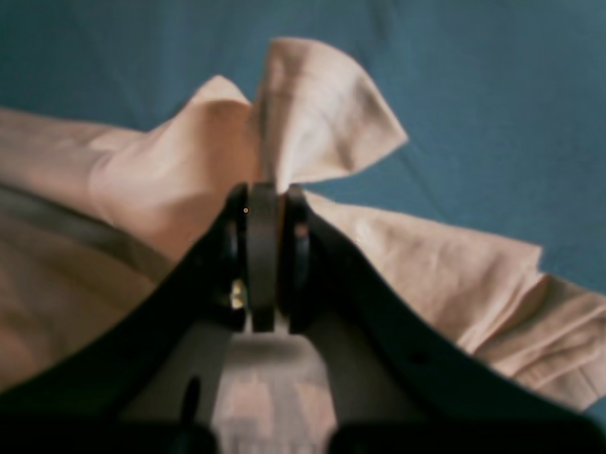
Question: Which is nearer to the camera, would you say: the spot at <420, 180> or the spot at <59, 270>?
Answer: The spot at <420, 180>

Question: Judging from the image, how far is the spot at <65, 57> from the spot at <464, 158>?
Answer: 27 centimeters

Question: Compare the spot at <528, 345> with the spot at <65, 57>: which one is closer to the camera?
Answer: The spot at <528, 345>

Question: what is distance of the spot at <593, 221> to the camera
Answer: 16 centimeters

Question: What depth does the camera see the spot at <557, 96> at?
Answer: 17 centimeters

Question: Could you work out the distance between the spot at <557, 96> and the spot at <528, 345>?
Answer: 11 centimeters

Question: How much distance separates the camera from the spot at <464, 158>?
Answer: 17 centimeters

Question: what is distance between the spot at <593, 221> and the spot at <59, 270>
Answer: 30 centimeters

